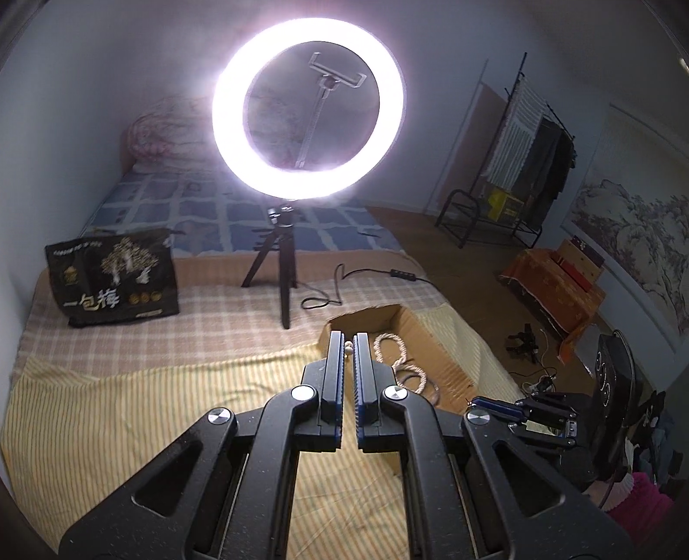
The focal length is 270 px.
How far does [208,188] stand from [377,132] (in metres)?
0.713

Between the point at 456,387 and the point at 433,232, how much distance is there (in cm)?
174.2

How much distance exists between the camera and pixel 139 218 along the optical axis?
0.578 metres

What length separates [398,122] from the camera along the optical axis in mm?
345

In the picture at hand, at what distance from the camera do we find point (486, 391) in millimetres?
447

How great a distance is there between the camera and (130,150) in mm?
687

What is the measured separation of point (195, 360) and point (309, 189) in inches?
12.01

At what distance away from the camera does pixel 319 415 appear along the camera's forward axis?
0.237ft

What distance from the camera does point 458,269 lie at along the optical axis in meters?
1.604

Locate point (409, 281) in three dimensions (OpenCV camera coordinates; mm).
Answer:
(171, 4, 687)

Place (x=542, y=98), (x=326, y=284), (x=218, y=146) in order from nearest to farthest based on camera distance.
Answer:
(x=218, y=146)
(x=326, y=284)
(x=542, y=98)

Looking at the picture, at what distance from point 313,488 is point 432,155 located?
220.0 cm

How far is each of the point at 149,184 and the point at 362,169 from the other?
0.829 m

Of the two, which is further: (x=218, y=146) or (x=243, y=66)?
(x=218, y=146)

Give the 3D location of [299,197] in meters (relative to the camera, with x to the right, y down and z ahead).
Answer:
(-0.065, -0.119, 0.372)

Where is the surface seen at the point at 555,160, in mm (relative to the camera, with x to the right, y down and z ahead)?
(1799, -1003, 1582)

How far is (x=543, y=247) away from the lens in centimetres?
264.0

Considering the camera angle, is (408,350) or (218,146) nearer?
(218,146)

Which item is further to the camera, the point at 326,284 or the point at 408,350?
the point at 326,284

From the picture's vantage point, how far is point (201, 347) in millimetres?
363

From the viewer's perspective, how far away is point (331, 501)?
0.803ft

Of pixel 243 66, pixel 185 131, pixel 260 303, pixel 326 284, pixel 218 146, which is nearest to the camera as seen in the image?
pixel 243 66

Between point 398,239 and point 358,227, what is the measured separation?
857 millimetres
